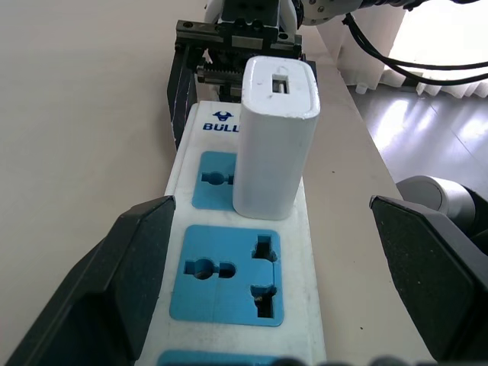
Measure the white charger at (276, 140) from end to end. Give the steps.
Physical size ≈ 5.9 cm
Opposite edges: (270, 219), (284, 59)
Apparent size = √((284 - 270)² + (219 - 59)²) = 161 px
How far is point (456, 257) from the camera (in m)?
0.064
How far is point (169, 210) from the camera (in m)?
0.101
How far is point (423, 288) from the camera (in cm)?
7.4
